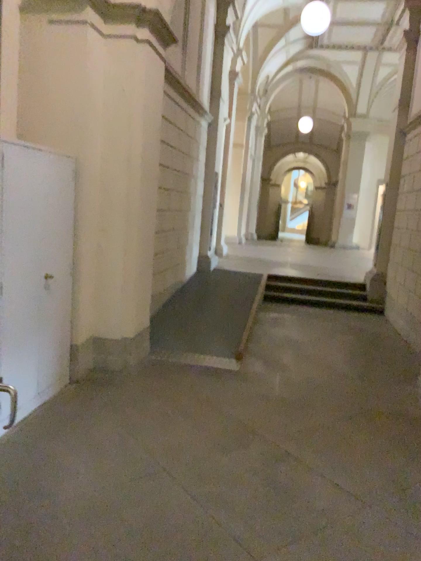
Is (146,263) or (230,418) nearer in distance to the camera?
(230,418)

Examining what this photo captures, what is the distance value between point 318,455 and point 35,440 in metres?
1.86

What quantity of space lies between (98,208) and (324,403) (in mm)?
2527

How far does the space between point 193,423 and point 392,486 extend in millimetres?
1382

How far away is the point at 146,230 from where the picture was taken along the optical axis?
14.7 ft

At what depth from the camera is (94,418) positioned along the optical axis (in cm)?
339

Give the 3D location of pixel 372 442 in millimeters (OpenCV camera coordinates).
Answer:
(1171, 1210, 3373)

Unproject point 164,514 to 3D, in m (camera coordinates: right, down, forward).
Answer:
(-0.23, 1.23, 2.40)

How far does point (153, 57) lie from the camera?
13.7 ft

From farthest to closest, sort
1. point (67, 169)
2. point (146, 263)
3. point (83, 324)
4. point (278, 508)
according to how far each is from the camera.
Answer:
point (146, 263)
point (83, 324)
point (67, 169)
point (278, 508)

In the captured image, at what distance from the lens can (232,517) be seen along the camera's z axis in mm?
2424

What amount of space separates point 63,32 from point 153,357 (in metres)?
2.99

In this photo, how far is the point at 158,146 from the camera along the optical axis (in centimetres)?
447

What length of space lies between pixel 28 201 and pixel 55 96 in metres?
1.11

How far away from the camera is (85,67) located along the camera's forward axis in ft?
12.2

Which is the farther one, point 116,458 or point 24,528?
point 116,458

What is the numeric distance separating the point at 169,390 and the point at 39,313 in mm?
1321

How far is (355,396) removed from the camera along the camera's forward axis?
4.19 m

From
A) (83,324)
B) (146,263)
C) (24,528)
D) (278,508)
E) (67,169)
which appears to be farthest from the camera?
(146,263)

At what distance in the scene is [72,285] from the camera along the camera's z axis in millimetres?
3850

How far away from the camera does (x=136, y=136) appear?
413 centimetres

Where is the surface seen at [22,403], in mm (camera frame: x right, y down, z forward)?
(-1249, 858, 3123)

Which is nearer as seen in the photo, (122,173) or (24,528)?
(24,528)
